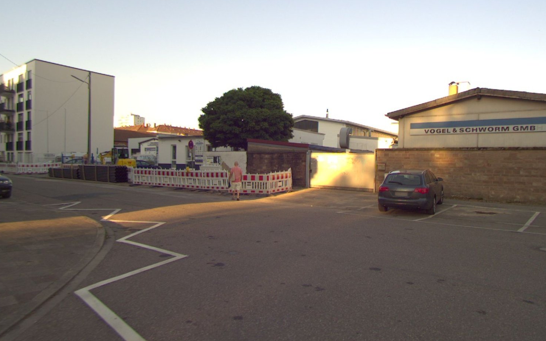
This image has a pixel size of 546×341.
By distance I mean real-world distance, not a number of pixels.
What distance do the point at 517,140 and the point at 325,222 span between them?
11274 millimetres

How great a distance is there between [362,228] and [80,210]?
27.6 ft

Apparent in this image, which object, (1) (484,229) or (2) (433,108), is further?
(2) (433,108)

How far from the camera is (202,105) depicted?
27.0 meters

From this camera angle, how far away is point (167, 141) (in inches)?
1574

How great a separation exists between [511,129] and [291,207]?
34.2ft

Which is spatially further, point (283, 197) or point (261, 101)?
point (261, 101)

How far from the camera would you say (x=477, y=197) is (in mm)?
16259

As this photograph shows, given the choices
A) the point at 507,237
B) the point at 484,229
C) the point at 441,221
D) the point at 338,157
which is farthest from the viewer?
the point at 338,157

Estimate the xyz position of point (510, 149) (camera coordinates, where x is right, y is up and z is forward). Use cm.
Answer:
(994, 83, 1564)

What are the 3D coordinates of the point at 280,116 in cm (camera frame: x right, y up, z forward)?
(53, 373, 2639)

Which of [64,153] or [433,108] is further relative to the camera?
[64,153]

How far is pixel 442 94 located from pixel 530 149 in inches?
163

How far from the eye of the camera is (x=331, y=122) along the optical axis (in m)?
45.7

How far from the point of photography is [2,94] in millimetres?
57545

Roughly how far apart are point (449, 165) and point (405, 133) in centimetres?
264

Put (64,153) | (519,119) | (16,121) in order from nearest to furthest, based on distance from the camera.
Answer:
(519,119) < (64,153) < (16,121)

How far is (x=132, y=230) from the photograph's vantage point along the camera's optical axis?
8.06 m

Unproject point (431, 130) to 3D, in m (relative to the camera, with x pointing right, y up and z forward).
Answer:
(7.88, 1.90, 18.48)

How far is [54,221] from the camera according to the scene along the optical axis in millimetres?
8497

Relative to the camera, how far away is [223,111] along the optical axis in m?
26.3

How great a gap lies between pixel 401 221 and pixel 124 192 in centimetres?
1190

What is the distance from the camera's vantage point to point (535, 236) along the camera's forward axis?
8231 mm
